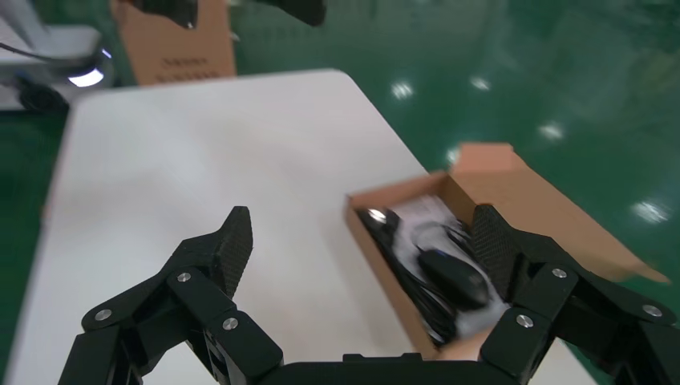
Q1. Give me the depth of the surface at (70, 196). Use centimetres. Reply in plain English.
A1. Seen from the camera, the surface at (70, 196) lies at a depth of 49 centimetres.

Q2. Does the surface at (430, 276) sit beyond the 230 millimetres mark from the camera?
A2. yes

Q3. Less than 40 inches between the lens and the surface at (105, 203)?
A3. yes

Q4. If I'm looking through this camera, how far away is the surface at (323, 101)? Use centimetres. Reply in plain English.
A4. Along the camera's viewing axis, the surface at (323, 101) is 77 centimetres out.

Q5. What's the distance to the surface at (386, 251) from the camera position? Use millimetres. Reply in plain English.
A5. The camera is separated from the surface at (386, 251) by 449 millimetres.

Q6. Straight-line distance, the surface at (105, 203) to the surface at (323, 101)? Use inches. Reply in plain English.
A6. The direct distance between the surface at (105, 203) and the surface at (323, 101) works out to 18 inches.

